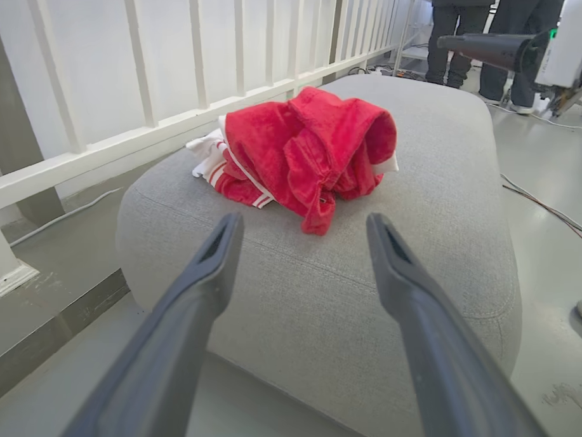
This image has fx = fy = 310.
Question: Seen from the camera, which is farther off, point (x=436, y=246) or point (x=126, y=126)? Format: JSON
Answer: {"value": "point (x=126, y=126)"}

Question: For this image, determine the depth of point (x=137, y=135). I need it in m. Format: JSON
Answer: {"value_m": 0.729}

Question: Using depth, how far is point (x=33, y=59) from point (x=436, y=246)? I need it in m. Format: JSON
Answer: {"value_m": 0.891}

